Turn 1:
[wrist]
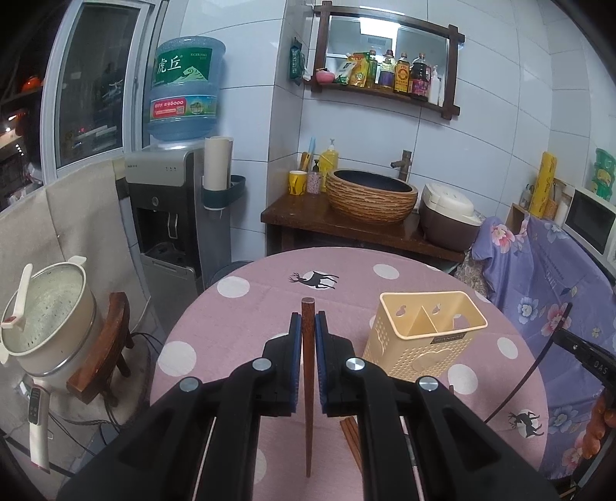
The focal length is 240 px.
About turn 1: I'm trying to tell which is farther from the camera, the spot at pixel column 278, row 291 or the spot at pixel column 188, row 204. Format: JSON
{"answer": "spot at pixel column 188, row 204"}
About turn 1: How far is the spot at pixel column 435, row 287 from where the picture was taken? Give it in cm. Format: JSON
{"answer_cm": 56}
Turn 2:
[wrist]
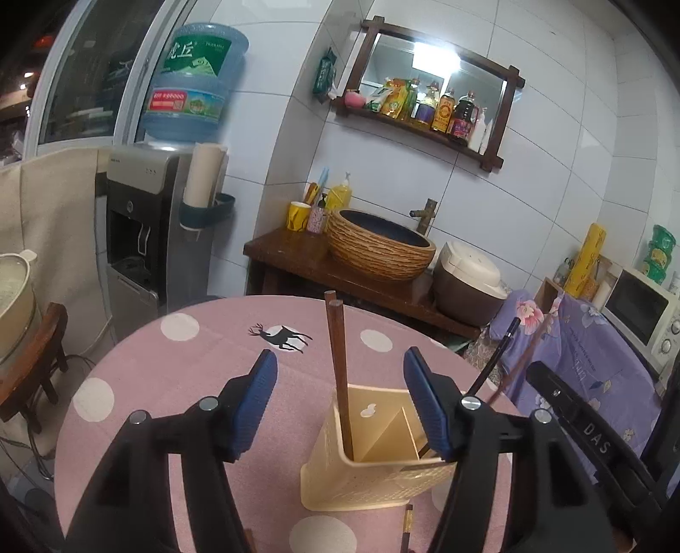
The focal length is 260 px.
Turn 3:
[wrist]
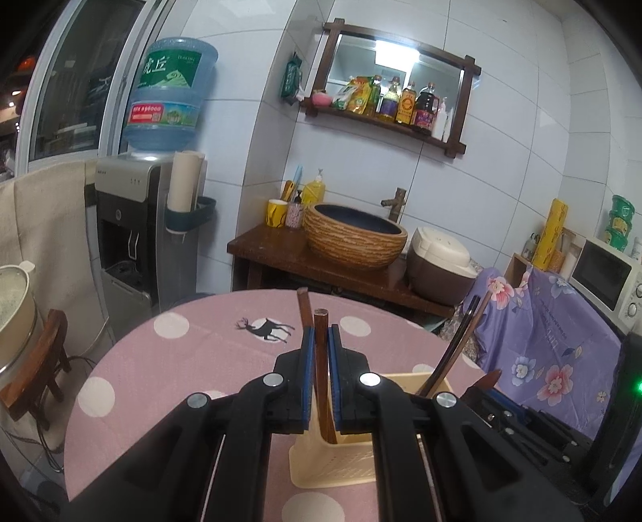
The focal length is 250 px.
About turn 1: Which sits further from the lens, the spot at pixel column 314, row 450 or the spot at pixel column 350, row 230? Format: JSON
{"answer": "spot at pixel column 350, row 230"}
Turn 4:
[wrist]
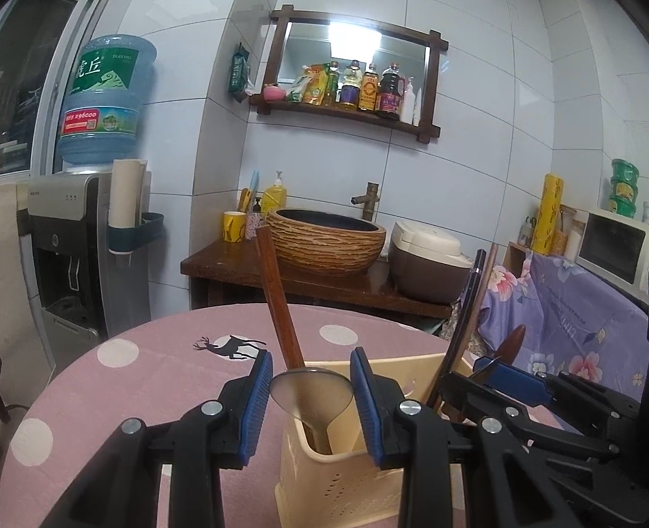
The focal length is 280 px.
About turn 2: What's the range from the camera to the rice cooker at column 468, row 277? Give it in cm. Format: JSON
{"answer_cm": 66}
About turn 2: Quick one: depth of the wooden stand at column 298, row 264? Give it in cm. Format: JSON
{"answer_cm": 76}
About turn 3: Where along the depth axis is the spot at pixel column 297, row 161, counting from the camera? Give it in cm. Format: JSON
{"answer_cm": 108}
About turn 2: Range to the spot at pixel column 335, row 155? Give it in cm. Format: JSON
{"answer_cm": 105}
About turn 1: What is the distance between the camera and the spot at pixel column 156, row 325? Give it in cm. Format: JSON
{"answer_cm": 100}
